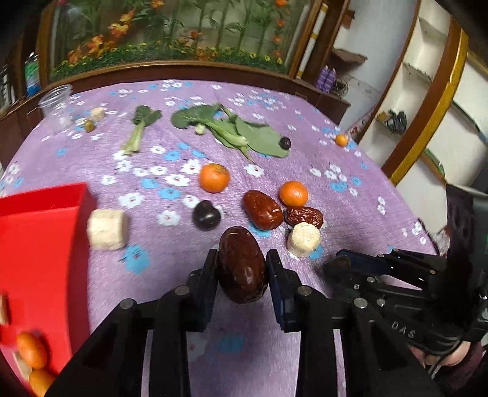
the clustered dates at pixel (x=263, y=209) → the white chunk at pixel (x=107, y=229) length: 140 millimeters.
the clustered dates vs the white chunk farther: The clustered dates.
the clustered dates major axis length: 48 millimeters.
